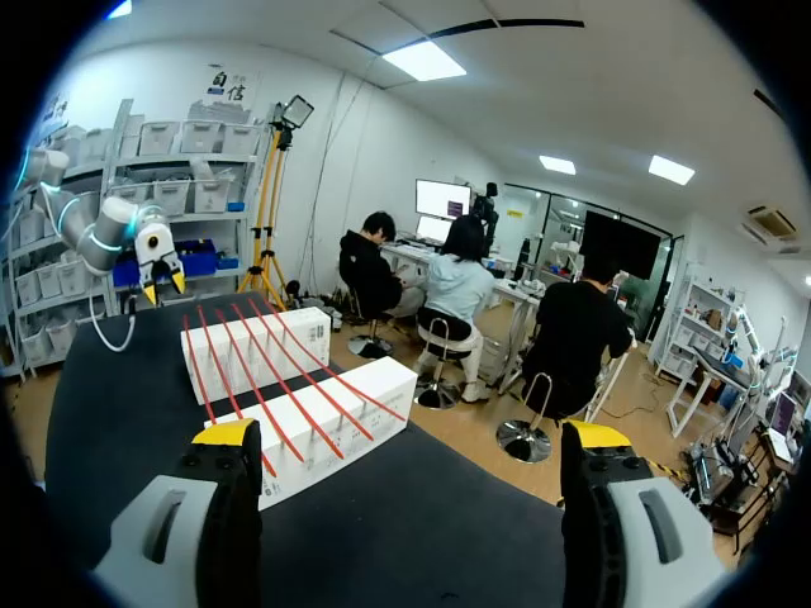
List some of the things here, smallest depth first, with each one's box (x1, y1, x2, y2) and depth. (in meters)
1. white cardboard box: [242, 357, 417, 510]; 0.340 m
2. white cardboard box: [180, 307, 329, 404]; 0.455 m
3. white storage bin: [222, 124, 261, 155]; 1.282 m
4. white desk: [381, 244, 540, 386]; 1.688 m
5. computer monitor: [416, 180, 471, 219]; 2.450 m
6. computer monitor: [417, 215, 452, 243]; 2.605 m

